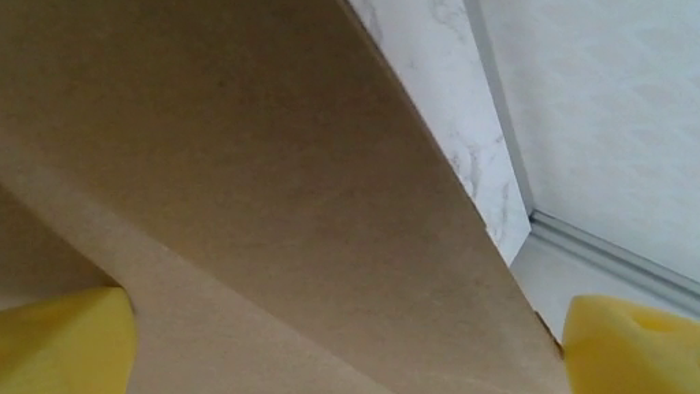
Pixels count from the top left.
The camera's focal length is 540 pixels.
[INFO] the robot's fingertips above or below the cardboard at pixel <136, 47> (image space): below
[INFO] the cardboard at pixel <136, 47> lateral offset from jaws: 0.9 in left
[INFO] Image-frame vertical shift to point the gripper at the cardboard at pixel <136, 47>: up
